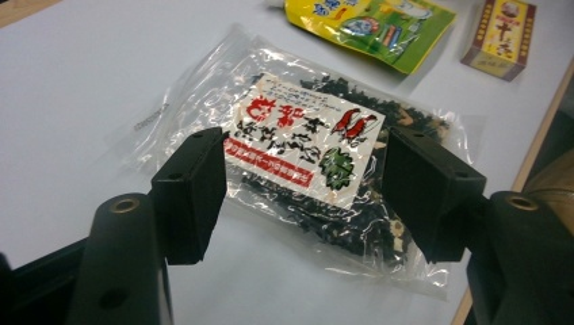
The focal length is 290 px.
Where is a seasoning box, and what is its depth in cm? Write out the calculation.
Position in the image: (497, 54)
Edge pixels: (477, 27), (529, 46)
Size in pixels = sqrt((529 - 477)^2 + (46 - 27)^2) = 55 px
Physical size ≈ 5.8 cm
Depth = focal length * physical size / size in pixels = 290 * 5.8 / 55 = 30.6 cm
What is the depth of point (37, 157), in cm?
24.2
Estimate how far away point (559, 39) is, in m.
0.369
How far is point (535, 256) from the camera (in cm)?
5.4
